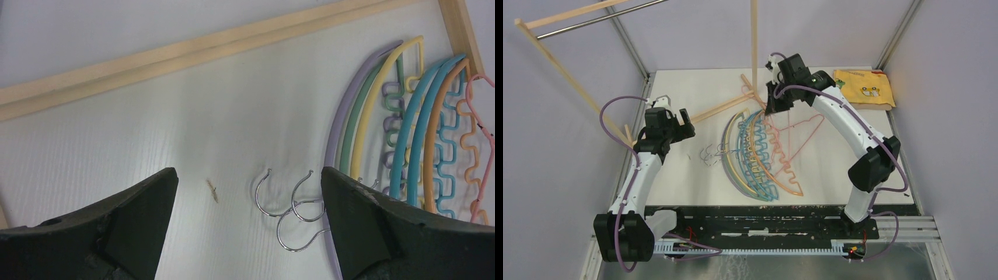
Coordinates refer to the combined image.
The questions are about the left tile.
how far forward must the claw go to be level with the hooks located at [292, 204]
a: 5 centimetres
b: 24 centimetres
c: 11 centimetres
a
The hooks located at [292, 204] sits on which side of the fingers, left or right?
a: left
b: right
b
